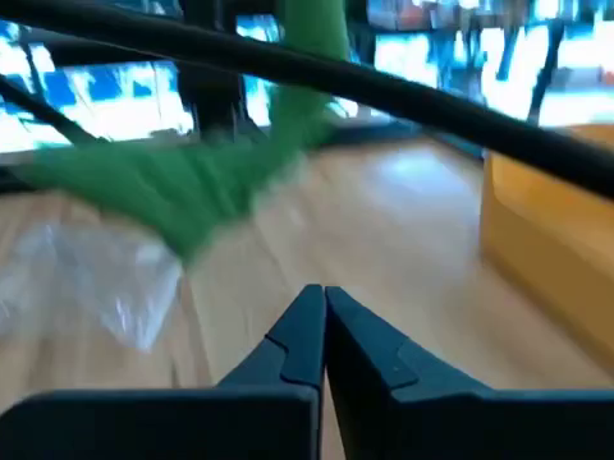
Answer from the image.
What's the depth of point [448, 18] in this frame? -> Approx. 218.0 centimetres.
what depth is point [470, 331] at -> Approx. 34.4 centimetres.
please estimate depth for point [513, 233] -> Approx. 38.1 centimetres.
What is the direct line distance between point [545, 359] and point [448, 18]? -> Approx. 227.9 centimetres.
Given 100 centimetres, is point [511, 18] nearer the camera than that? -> No.
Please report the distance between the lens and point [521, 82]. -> Approx. 319.0 centimetres.
